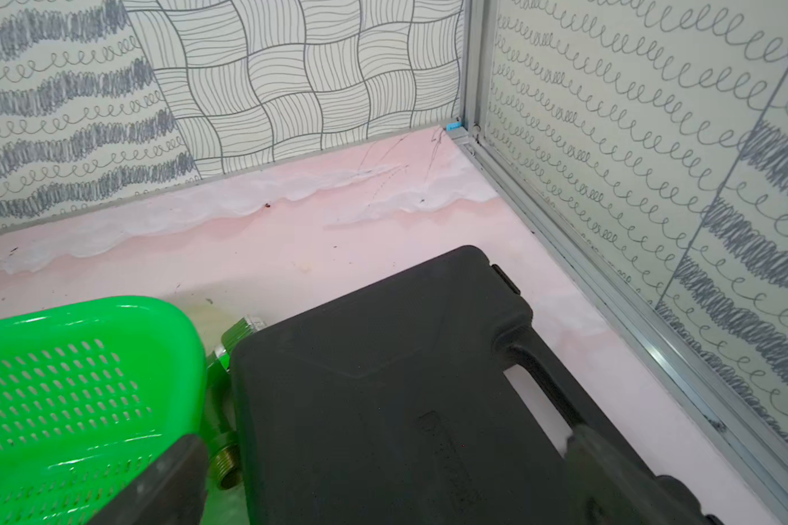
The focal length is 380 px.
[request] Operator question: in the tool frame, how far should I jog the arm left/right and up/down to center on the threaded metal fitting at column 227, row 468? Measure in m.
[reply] Left: 0.093 m; down: 0.133 m.
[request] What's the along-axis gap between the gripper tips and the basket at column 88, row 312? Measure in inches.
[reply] 4.5 in.
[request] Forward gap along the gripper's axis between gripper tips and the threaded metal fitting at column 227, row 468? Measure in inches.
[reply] 3.2 in.
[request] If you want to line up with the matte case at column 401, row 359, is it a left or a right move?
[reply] Right.
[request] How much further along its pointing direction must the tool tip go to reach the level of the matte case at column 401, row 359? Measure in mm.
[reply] 104 mm.
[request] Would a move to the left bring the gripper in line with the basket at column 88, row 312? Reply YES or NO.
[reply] YES.
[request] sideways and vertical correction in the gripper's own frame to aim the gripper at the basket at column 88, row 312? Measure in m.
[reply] Left: 0.171 m; down: 0.049 m.
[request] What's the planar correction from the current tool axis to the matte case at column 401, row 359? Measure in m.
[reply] Right: 0.011 m; down: 0.072 m.
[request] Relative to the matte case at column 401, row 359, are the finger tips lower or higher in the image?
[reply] Lower.
